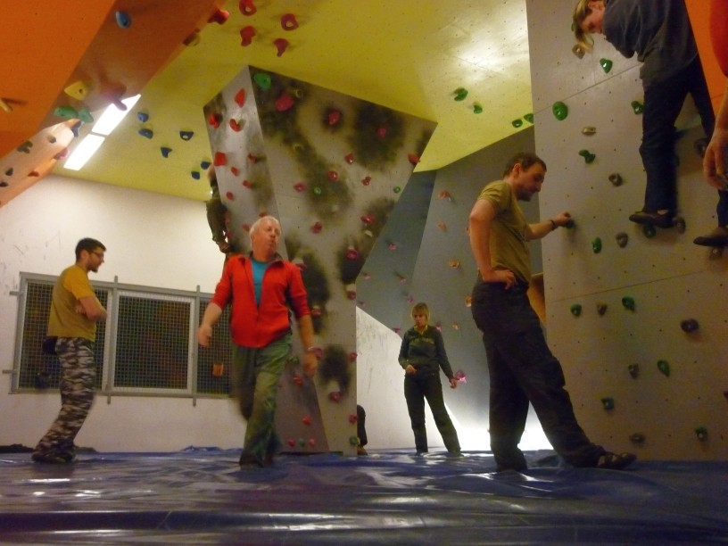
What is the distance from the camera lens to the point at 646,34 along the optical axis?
3.42 metres

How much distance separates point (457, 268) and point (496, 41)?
299 cm

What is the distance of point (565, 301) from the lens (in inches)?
159

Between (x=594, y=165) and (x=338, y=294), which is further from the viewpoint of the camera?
(x=338, y=294)

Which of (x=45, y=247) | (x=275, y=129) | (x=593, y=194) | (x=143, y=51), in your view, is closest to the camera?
(x=593, y=194)

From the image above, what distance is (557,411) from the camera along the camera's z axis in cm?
301

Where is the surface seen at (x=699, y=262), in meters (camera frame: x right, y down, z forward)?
(1.58, -0.05, 3.34)

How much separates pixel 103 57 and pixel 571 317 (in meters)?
3.36

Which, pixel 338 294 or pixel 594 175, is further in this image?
pixel 338 294

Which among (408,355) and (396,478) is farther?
(408,355)

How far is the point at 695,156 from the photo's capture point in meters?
3.40

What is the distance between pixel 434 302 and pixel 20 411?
500cm

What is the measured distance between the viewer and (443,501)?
2.07 metres

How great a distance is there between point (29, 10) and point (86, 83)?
0.71 meters

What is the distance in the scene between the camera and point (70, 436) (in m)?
4.78

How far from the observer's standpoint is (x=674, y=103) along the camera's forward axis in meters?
3.35

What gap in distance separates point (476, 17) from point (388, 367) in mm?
5604

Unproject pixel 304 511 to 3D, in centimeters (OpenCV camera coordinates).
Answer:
(-16, 63, 186)

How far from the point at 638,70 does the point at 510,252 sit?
130 cm

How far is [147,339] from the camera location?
909cm

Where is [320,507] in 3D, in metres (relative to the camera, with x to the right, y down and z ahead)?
(-0.12, 0.65, 1.97)

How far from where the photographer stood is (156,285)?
937cm

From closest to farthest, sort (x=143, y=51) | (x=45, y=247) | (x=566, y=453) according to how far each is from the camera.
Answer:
(x=566, y=453)
(x=143, y=51)
(x=45, y=247)
